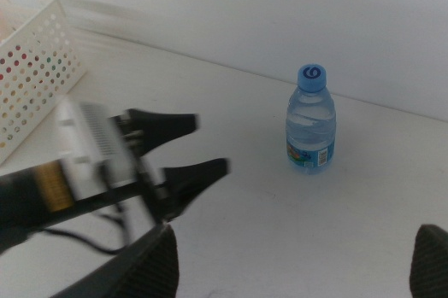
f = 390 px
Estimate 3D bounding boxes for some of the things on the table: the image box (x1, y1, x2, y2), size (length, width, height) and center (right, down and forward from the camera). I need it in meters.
- blue plastic water bottle: [286, 64, 336, 174], [0.053, 0.050, 0.168], [0.104, -0.017, 0.465] m

